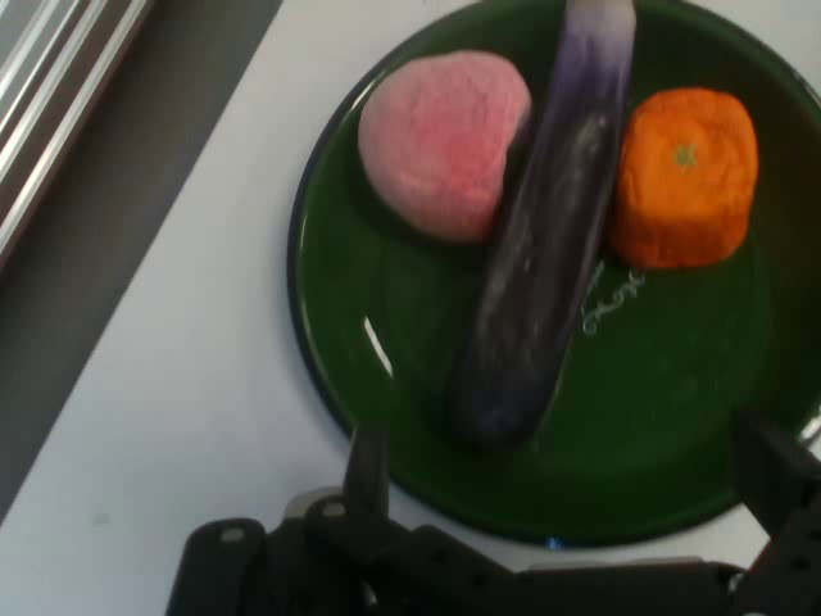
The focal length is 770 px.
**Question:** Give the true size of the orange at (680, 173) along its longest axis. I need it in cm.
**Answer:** 6.8

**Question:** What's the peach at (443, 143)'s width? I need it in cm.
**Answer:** 6.2

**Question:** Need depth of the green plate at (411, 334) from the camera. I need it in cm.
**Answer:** 33.1

